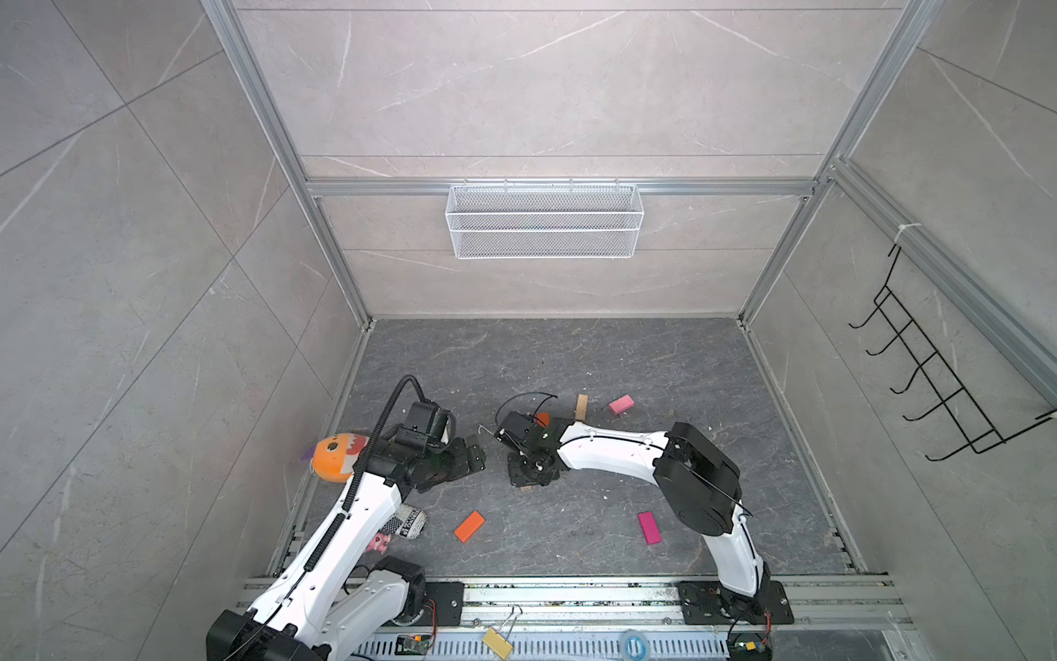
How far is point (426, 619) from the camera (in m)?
0.731
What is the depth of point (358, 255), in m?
1.104
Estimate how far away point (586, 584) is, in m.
0.783
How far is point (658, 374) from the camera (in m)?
1.102
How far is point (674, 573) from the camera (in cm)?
79.1
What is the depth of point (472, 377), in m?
1.092
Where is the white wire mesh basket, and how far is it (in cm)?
(500, 227), 102.2 cm
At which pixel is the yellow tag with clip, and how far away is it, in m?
(491, 635), 0.713 m
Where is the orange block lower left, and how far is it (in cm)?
(471, 525), 83.9 cm
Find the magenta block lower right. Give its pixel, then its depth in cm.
(652, 536), 83.0 cm
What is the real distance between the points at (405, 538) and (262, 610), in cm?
43.3
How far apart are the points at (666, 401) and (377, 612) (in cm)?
77.3
